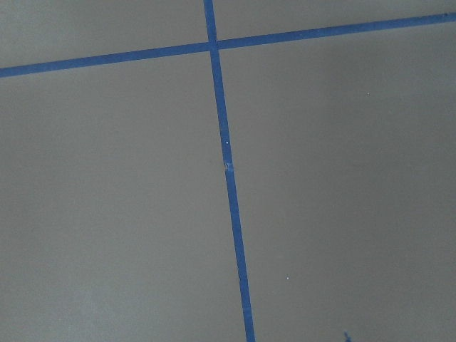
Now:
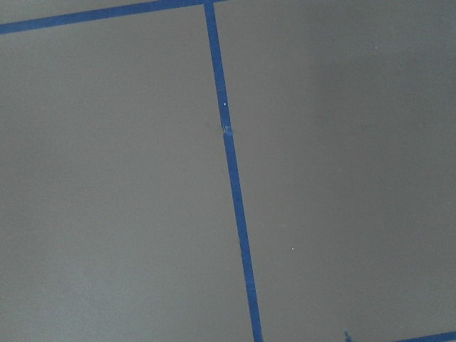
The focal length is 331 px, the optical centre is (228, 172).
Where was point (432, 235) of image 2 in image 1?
[419, 268]
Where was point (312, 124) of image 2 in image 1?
[307, 162]
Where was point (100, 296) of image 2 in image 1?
[106, 318]
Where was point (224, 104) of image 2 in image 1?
[227, 142]
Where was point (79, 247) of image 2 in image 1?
[88, 273]
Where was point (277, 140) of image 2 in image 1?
[275, 176]
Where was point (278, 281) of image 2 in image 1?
[274, 308]
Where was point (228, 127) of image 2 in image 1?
[229, 164]
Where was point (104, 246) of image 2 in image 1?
[111, 272]
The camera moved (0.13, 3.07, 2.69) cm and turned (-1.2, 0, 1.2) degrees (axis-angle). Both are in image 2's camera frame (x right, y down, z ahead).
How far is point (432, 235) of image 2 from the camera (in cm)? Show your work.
Same point in image 1: (419, 268)
Lens distortion: small
Corrected for the turn = (419, 268) rotated by (1.2, 0, -1.2) degrees = (420, 257)
Shift in y = 257 − 235 = 22 px
Pixels from centre = 257 − 172 = 85 px
Depth = (focal length × move down − pixels from centre × move ahead) ÷ shift = (331 × 3.07 − 85 × 2.69) ÷ 22 = (1016.17 − 228.65) ÷ 22 = 787.52 ÷ 22 = 35.8 cm
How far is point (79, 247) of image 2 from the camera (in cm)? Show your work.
Same point in image 1: (88, 273)
Lens distortion: small
Corrected for the turn = (88, 273) rotated by (1.2, 0, -1.2) degrees = (91, 268)
Shift in y = 268 − 247 = 21 px
Pixels from centre = 268 − 172 = 96 px
Depth = (focal length × move down − pixels from centre × move ahead) ÷ shift = (331 × 3.07 − 96 × 2.69) ÷ 21 = (1016.17 − 258.24) ÷ 21 = 757.93 ÷ 21 = 36.1 cm
